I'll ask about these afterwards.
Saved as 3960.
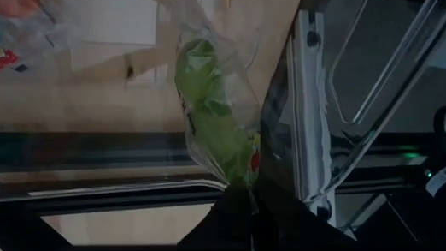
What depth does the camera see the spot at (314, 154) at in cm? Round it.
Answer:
It's about 17 centimetres away.
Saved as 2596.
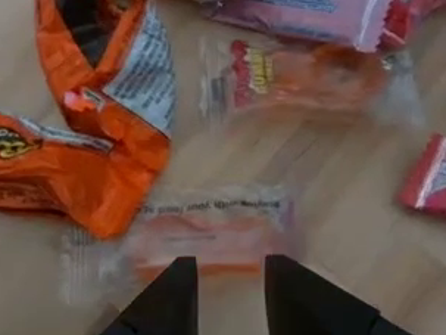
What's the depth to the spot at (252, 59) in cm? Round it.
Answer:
About 16 centimetres from the camera.
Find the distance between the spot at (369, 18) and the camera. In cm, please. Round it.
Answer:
Looks like 16 centimetres.
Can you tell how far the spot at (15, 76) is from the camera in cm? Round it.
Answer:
16 centimetres from the camera.
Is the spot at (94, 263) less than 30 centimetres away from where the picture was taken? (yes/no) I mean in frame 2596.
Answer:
yes
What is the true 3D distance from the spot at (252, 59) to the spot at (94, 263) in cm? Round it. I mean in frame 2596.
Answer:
About 8 centimetres.
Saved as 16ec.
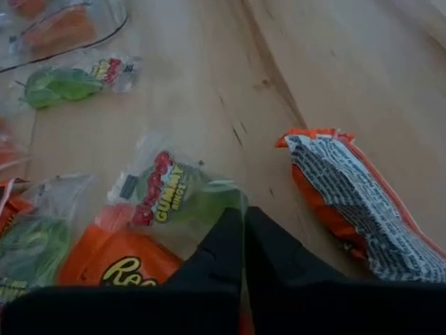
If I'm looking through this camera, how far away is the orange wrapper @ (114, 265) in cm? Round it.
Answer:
It's about 10 centimetres away.
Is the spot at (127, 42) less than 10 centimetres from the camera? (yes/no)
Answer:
no
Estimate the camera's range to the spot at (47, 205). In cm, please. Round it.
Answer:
Its depth is about 13 centimetres.
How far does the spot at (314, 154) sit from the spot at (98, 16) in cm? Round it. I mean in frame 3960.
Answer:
roughly 15 centimetres
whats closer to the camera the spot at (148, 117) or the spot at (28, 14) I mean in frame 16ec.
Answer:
The spot at (148, 117) is in front.
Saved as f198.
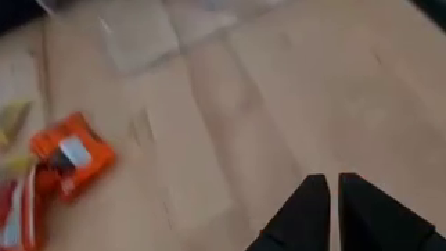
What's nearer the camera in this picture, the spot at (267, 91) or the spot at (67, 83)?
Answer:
That would be the spot at (267, 91).
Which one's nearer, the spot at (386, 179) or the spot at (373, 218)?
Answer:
The spot at (373, 218), I think.
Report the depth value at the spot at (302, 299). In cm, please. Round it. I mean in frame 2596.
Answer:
Roughly 8 centimetres from the viewpoint.
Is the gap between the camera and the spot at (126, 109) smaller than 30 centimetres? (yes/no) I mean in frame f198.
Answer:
no
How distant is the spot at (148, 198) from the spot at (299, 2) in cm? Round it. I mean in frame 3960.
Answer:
About 19 centimetres, straight-line.
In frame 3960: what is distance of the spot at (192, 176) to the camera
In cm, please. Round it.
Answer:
Close to 24 centimetres.
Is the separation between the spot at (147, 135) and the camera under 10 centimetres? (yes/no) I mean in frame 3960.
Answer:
no
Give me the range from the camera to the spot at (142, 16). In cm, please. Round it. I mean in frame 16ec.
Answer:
About 20 centimetres.
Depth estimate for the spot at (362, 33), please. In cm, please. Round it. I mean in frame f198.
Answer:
I'd say 36 centimetres.
